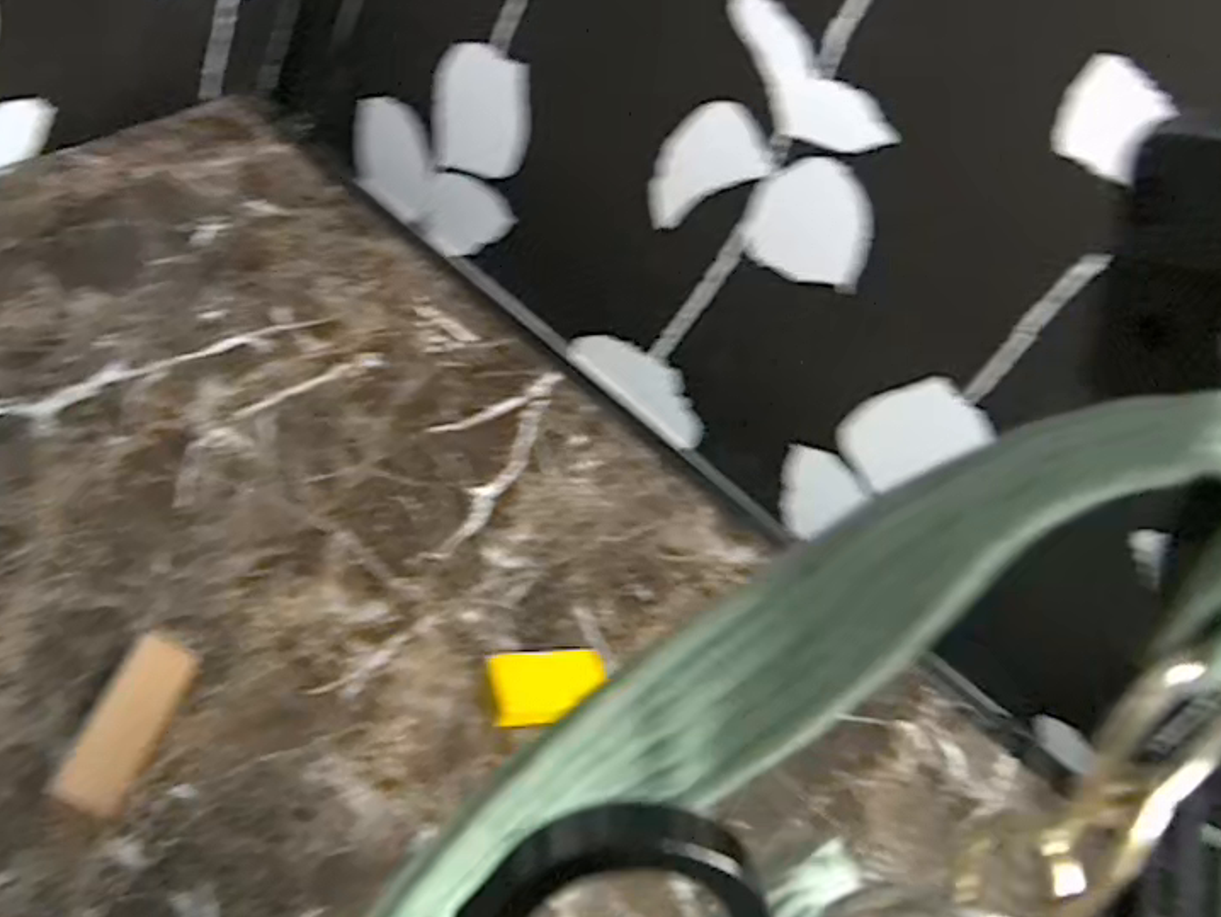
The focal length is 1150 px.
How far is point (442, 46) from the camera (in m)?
0.80
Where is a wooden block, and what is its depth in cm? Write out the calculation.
Location: (128, 722)
Edges: (78, 808), (173, 639)
Span in pixels = √((173 − 78)² + (808 − 639)²) = 194 px
Actual span ≈ 7.1 cm
Distance from the camera = focal length × actual span ÷ span in pixels = 1150 × 7.1 ÷ 194 = 42.1 cm
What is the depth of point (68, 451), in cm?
53.8
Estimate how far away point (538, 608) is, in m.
0.59
